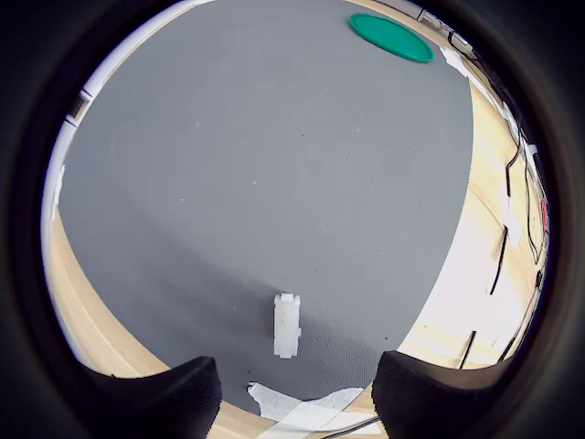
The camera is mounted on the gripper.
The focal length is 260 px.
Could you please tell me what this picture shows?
It shows a wide-angle view from a gripper camera of a grey work surface with a small white part on it and a flat green oval-looking object near the top right edge.
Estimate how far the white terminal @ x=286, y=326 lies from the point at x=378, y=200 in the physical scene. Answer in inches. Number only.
3.0
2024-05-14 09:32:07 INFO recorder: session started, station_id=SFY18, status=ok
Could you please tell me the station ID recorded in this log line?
The station ID is SFY18.
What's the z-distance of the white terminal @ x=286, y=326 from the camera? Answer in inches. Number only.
4.0
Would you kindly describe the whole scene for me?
A grey mat covers most of a pale wooden-looking surface, with a small white piece lying on it and a green, rounded flat object near its far edge. Two dark gripper fingers reach in from the bottom, and black cables run along the right side. The view is framed by a dark circular border, as from a fisheye lens.
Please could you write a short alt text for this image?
Fisheye gripper view of a small white part and a green rounded object on a grey mat.
